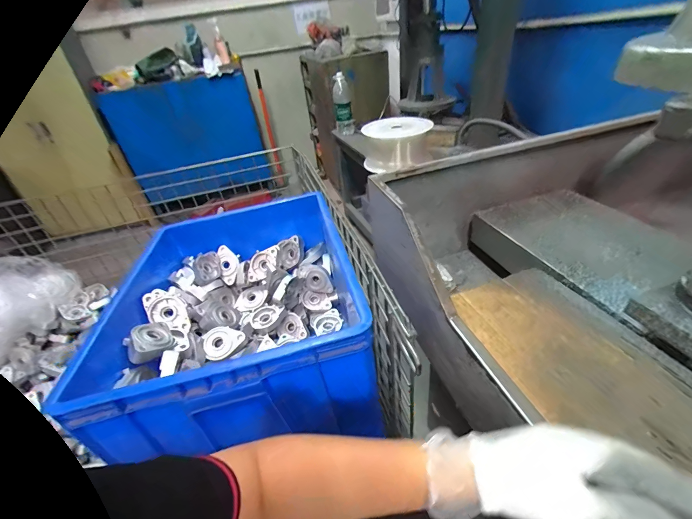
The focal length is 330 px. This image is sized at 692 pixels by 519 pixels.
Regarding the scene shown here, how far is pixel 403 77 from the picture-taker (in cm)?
204.1

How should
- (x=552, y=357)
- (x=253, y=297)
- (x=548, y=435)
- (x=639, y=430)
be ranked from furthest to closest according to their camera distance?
1. (x=253, y=297)
2. (x=552, y=357)
3. (x=639, y=430)
4. (x=548, y=435)

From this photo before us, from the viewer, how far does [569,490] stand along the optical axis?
22.8 centimetres

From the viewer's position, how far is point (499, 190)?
29.82 inches

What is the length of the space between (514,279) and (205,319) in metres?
0.582

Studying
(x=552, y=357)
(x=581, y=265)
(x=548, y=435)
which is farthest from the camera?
(x=581, y=265)

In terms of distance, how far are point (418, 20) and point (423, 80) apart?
273 millimetres

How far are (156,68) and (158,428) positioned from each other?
2.639m

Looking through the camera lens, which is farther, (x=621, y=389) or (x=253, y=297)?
(x=253, y=297)

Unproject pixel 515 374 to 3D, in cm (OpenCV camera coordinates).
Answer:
(20.6, 13.9, 39.8)

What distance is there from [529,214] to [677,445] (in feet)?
1.679

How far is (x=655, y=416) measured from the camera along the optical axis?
334 millimetres

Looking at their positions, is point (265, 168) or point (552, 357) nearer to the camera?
point (552, 357)

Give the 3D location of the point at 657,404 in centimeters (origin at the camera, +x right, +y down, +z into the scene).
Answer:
(32.6, 15.1, 34.2)

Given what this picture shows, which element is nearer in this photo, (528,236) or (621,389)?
(621,389)

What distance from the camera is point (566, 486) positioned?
229 mm

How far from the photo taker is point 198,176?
1.152 m

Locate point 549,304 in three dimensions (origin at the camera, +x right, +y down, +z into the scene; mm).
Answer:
(300, 66, 482)

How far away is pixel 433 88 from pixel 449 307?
178.1 cm

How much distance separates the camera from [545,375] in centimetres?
39.3

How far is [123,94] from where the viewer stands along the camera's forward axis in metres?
2.268

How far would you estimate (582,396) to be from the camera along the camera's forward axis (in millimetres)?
366

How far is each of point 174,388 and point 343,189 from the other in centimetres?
218.6
